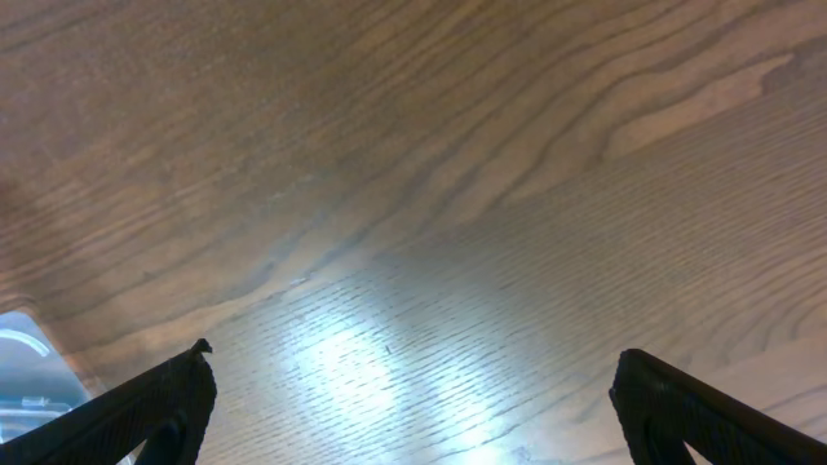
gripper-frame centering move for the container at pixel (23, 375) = Left 10.2 inches, then down 5.2 inches.
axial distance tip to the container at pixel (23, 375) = 5.5 inches.
